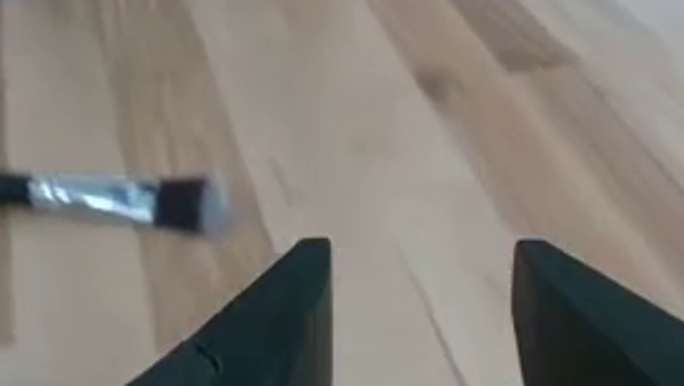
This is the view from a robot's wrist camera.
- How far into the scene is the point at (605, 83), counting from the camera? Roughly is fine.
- 37 cm
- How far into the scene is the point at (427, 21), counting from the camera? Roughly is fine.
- 40 cm
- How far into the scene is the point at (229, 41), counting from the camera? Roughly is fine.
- 38 cm
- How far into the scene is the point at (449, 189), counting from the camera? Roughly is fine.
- 32 cm
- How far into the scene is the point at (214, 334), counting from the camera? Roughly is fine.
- 8 cm
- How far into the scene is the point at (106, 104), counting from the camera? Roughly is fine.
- 35 cm
